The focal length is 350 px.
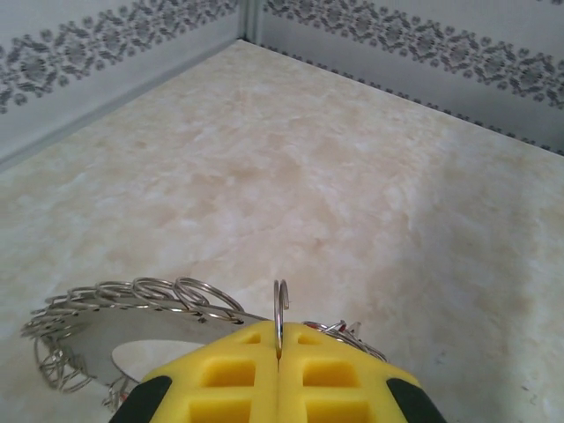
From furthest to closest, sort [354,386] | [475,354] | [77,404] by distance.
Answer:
[475,354] > [77,404] > [354,386]

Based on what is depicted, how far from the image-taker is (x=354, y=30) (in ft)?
2.156

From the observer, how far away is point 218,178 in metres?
0.419

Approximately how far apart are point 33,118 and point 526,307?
0.604 meters

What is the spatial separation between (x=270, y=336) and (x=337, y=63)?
0.728 meters

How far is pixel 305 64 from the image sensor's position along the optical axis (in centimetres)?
65.6

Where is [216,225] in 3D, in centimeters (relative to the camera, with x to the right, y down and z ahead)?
(-6.4, 1.1, 37.0)

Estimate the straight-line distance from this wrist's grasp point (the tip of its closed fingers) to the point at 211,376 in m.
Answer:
0.026

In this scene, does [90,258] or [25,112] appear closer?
[90,258]

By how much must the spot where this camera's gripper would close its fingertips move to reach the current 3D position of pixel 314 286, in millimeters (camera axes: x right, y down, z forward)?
(36, 35, 240)

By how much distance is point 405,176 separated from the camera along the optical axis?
46.4 cm

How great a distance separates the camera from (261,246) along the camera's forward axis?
359 millimetres

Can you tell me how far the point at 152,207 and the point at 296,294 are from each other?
0.182 meters

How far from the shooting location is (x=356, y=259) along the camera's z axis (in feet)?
1.186

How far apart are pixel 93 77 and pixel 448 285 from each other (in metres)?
0.524

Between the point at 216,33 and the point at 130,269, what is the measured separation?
0.543 m

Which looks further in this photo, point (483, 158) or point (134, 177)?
point (483, 158)

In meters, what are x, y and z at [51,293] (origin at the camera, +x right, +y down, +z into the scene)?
(-0.195, 0.068, 0.298)

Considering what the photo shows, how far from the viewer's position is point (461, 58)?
23.57 inches

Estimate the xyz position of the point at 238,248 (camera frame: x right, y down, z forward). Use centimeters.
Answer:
(-3.8, 3.4, 35.4)

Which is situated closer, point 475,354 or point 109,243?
point 475,354

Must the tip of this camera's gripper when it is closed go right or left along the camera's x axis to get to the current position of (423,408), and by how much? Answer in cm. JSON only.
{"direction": "right", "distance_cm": 2.3}

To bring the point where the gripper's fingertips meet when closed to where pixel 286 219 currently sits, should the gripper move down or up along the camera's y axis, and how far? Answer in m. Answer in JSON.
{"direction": "up", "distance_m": 0.028}

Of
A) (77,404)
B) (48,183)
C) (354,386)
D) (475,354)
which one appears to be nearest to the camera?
(354,386)

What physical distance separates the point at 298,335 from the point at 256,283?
25.0 centimetres

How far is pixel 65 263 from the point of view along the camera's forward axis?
0.319 metres

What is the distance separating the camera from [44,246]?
0.328 m
